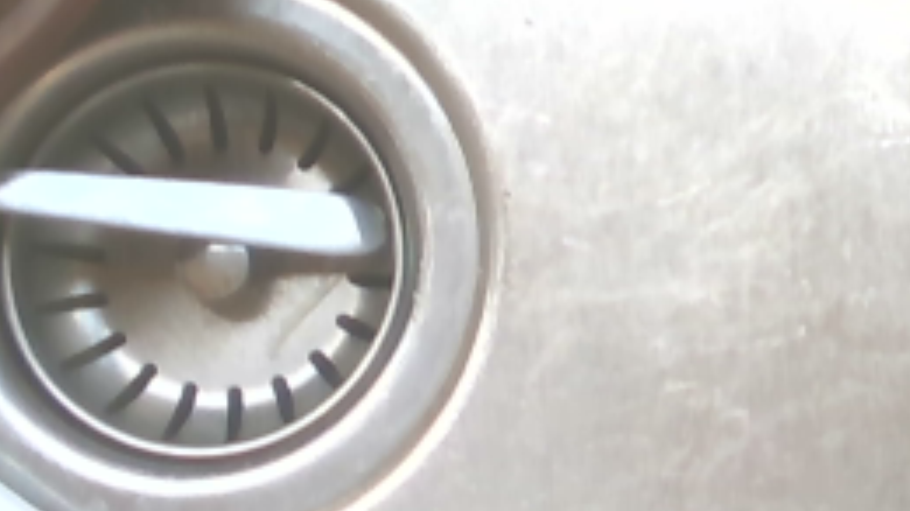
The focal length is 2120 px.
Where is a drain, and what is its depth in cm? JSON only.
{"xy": [187, 348], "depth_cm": 42.0}
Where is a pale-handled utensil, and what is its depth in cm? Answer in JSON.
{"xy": [239, 215], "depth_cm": 41.5}
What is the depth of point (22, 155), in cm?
41.9
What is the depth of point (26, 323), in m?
0.418
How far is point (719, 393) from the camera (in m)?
0.414
